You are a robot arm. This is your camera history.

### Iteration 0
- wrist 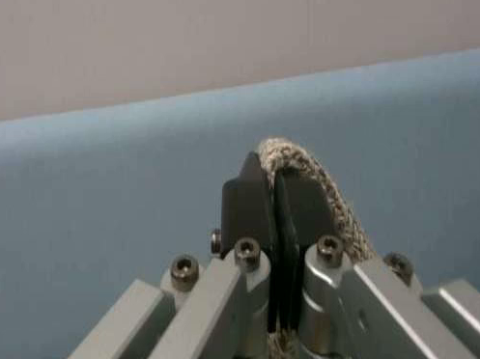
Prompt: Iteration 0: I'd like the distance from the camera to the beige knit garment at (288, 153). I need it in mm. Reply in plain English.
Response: The camera's distance to the beige knit garment at (288, 153) comes out to 139 millimeters.

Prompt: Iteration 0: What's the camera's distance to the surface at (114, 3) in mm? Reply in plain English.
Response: The surface at (114, 3) sits 617 millimeters from the camera.


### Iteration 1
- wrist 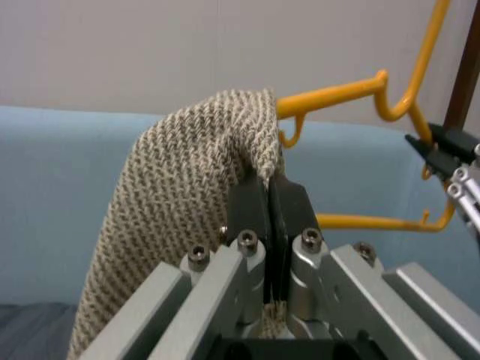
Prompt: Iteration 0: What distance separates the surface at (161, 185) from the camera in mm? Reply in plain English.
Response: The camera is separated from the surface at (161, 185) by 564 millimeters.

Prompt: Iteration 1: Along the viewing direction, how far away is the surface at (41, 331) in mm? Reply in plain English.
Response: Relative to the camera, the surface at (41, 331) sits at a depth of 548 millimeters.

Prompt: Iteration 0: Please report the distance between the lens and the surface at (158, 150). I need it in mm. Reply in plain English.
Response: From where the picture was taken, the surface at (158, 150) is about 551 millimeters away.

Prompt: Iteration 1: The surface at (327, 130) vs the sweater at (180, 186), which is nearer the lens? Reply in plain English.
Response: Of the sweater at (180, 186) and the surface at (327, 130), the one nearer the lens is the sweater at (180, 186).

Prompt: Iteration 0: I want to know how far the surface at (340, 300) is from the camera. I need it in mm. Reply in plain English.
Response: Along the camera's viewing axis, the surface at (340, 300) is 87 millimeters out.

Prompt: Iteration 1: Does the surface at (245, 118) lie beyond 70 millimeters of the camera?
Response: Yes

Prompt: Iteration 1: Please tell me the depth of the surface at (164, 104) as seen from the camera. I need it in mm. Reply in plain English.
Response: Looking through the camera, the surface at (164, 104) is about 714 millimeters away.

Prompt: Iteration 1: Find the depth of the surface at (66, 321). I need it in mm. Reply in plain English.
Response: From where the picture was taken, the surface at (66, 321) is about 576 millimeters away.

